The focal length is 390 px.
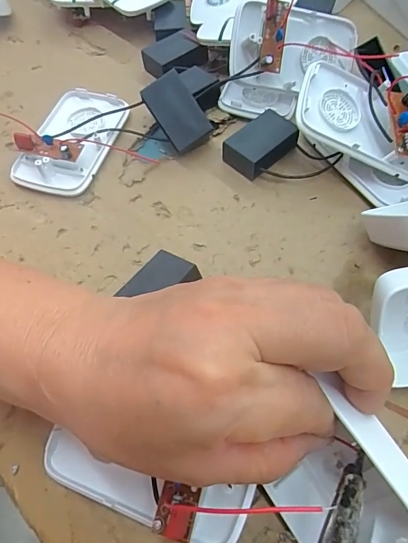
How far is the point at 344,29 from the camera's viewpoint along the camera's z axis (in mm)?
279

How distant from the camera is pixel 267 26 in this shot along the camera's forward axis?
0.257m

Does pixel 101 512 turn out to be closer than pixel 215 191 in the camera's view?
Yes

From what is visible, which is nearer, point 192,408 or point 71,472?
point 192,408

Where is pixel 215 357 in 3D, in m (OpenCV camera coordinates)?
(0.003, 0.025, 0.115)

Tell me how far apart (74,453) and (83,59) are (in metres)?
0.323

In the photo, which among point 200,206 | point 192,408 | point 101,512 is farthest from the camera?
point 200,206

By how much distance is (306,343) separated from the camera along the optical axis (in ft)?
0.398

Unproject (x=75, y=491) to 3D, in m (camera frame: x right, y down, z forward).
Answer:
(-0.059, 0.101, 0.184)

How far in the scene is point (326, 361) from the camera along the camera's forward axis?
0.125 m

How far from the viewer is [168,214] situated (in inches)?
10.21

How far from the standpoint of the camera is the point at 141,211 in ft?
0.859

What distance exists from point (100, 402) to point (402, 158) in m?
0.224

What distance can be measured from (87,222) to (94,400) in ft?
0.493

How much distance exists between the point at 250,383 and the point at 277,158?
19.5 centimetres

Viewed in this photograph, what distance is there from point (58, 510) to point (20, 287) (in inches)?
4.08

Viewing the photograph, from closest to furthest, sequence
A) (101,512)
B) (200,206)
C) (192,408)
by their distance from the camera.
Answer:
(192,408), (101,512), (200,206)

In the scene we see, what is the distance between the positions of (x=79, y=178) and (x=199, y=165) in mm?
84

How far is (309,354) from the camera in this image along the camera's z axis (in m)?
0.123

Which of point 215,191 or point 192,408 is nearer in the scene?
point 192,408

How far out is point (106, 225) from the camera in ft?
0.843

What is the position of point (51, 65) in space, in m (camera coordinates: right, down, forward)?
(-0.136, -0.185, 0.350)

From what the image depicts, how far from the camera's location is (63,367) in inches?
5.68
